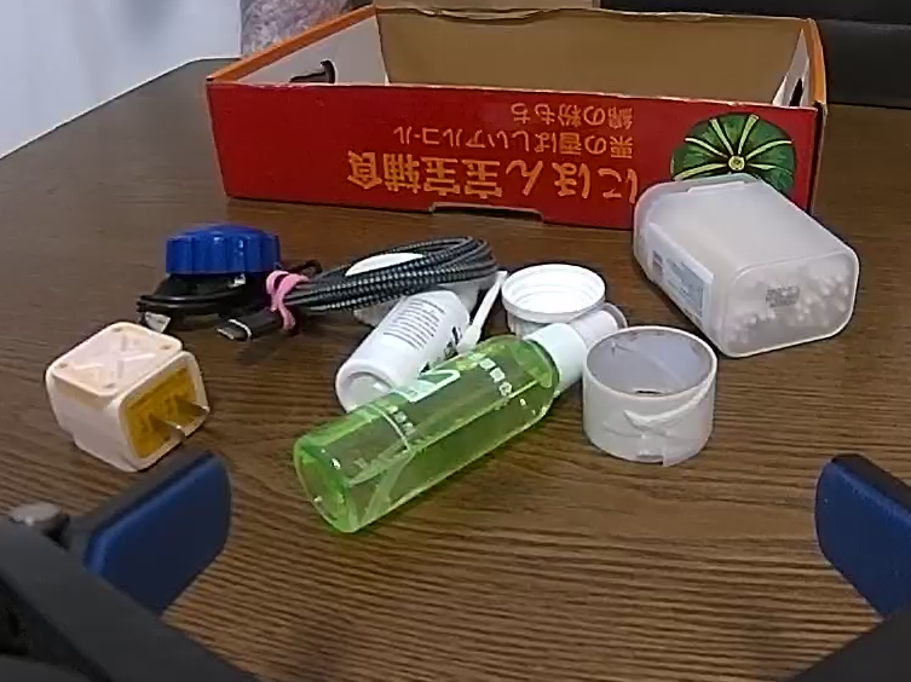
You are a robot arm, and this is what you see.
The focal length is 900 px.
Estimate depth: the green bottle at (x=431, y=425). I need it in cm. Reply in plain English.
About 26.4 cm.
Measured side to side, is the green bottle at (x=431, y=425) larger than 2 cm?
yes
